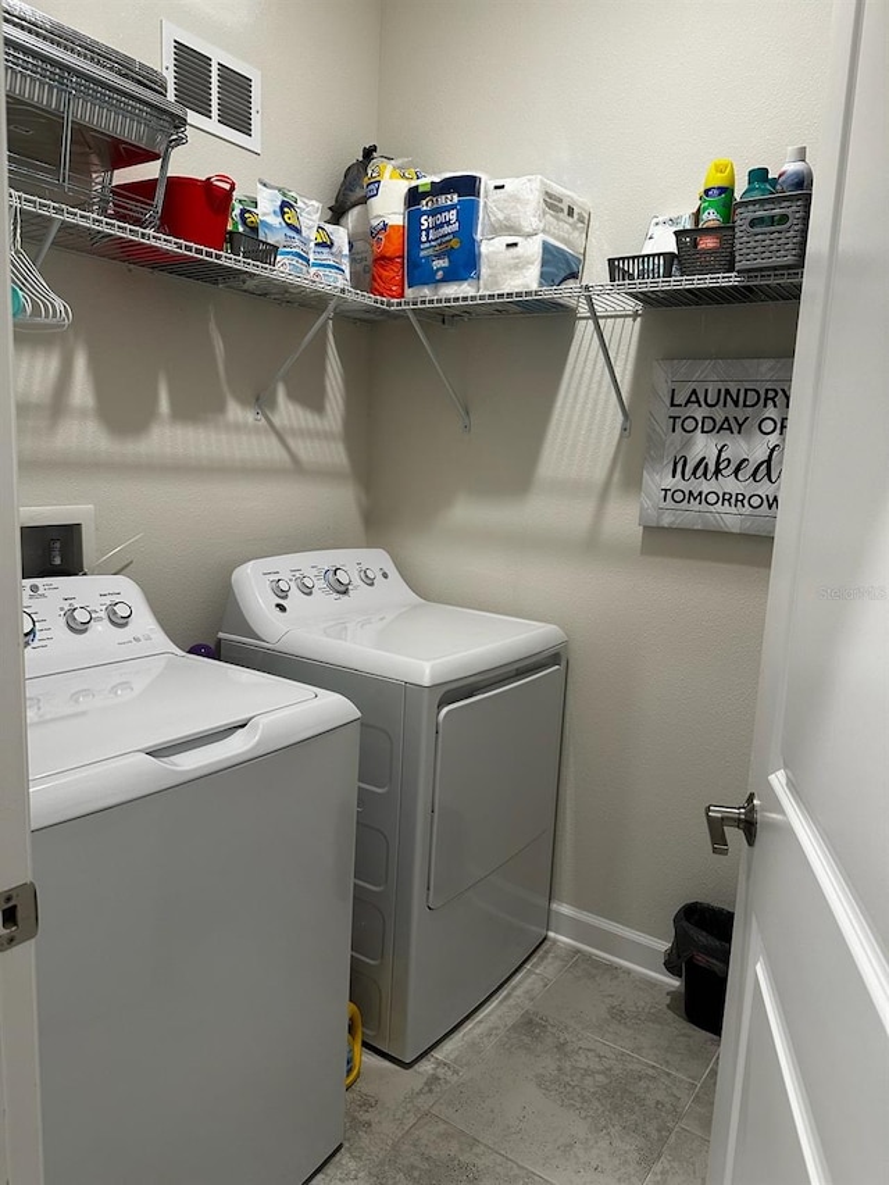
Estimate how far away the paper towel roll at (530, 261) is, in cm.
204.9
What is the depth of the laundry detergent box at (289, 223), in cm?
202.5
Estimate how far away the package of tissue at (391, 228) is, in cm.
218.6
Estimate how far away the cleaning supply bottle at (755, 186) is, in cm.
171.0
